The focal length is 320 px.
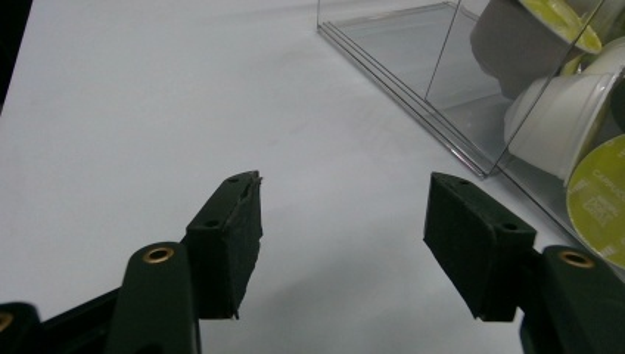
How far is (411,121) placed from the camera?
0.195 meters

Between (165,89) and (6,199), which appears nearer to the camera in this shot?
(6,199)

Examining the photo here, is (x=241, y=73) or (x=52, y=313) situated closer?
(x=52, y=313)

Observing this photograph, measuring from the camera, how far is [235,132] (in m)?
0.183

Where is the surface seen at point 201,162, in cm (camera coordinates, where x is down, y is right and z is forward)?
(-0.7, -5.8, 16.6)

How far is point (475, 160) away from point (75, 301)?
0.189 m

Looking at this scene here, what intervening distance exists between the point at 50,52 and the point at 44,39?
0.084 feet

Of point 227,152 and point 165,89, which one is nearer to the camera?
point 227,152

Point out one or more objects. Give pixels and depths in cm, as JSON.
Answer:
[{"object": "box wall", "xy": [411, 81], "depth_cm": 22.4}]

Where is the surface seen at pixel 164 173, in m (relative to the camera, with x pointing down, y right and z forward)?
(-0.002, -0.075, 0.161)

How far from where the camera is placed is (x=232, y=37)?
259 millimetres

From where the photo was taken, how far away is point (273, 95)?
0.683 ft

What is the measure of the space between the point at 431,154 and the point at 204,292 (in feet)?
0.476

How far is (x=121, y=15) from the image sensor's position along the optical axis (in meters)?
0.280

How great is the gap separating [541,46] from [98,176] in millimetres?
203

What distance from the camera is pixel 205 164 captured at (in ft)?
0.544

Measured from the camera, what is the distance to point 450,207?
7.8cm

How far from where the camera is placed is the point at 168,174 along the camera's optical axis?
16.1 cm
